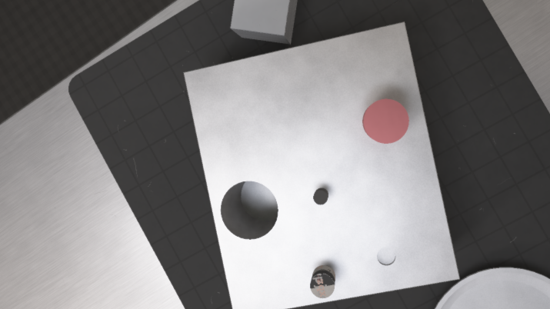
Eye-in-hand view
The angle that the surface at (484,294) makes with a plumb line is 90 deg.
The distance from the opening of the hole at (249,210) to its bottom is 0.072 m.
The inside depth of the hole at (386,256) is 0.003 m.
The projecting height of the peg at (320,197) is 0.013 m.
